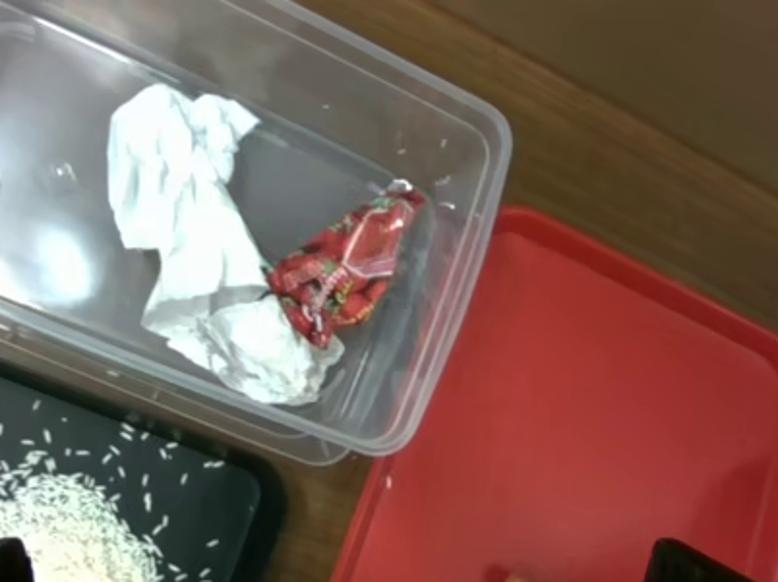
which object is farther from the fingertips, the red tray at x=616, y=436 or the red wrapper? just the name please.
red tray

The red wrapper is fixed in place; which horizontal direction should the white tissue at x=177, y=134 be shifted to reach it?
right

Up or down in the image: which way must the red wrapper move to reach the white tissue?
up

